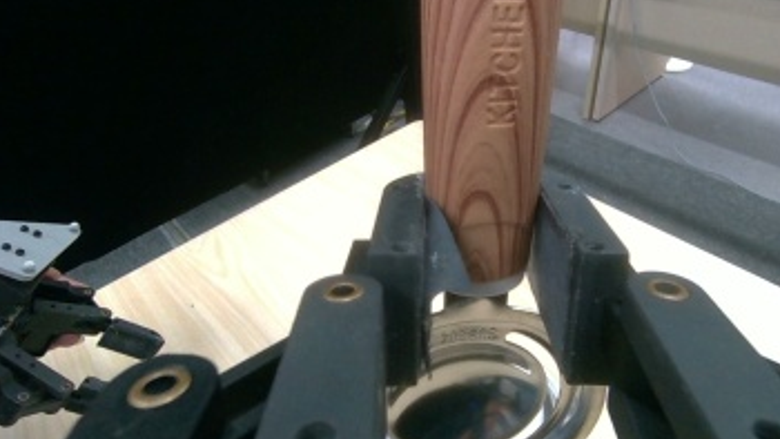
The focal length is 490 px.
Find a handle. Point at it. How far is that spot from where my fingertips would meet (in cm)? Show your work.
Where the fingertips would meet: at (472, 208), depth ≈ 11.2 cm
Handle: at (493, 81), depth ≈ 8.2 cm
Forward = object depth - fingertip depth = 8.2 - 11.2 = -3.0 cm
Right of the fingertips ≈ 0.1 cm
Down from the fingertips ≈ -2.3 cm
Distance = sqrt(forward^2 + right^2 + down^2) = sqrt((-3.0)^2 + 0.1^2 + (-2.3)^2) = 3.8 cm
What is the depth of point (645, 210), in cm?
149.6
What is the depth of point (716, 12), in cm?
142.4
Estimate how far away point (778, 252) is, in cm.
133.6
